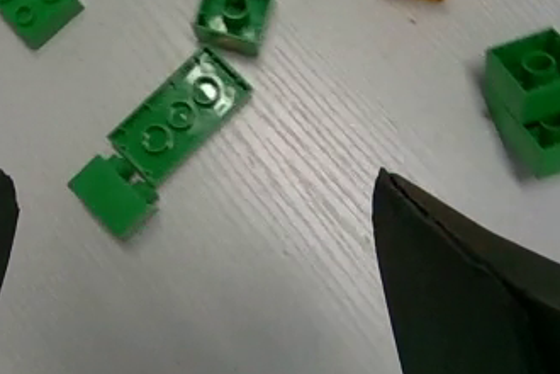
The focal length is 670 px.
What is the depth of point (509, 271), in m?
0.091
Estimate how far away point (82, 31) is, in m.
0.328
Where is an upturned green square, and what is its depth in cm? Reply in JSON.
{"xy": [236, 9], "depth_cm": 31.2}
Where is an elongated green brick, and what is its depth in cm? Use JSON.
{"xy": [177, 111], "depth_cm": 31.0}
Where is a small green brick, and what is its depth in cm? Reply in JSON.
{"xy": [116, 198], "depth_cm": 28.1}
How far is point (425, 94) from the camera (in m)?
0.313
